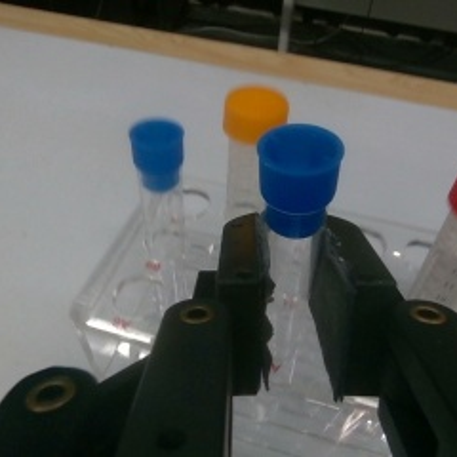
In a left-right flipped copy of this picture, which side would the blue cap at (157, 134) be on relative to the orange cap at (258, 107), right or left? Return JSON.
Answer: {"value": "right"}
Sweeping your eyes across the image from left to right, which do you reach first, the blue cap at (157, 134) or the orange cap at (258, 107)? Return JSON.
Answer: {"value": "the blue cap"}
